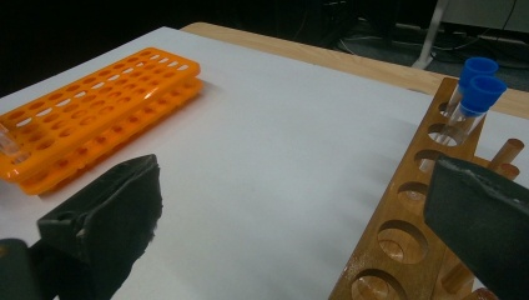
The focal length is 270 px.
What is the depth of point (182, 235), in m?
0.24
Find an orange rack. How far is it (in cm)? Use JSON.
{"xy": [69, 128], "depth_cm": 28.9}
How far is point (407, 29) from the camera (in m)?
1.93
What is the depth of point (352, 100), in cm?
35.5
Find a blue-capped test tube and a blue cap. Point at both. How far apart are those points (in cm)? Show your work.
Blue-capped test tube: pixel (479, 65), depth ≈ 16.2 cm
Blue cap: pixel (485, 89), depth ≈ 14.7 cm
Offset in the image plane ≈ 1.9 cm
Depth offset = 16.2 − 14.7 = 1.5 cm
Total distance = √(offset in the image plane² + depth offset²) = √(1.9² + 1.5²) = 2.4 cm
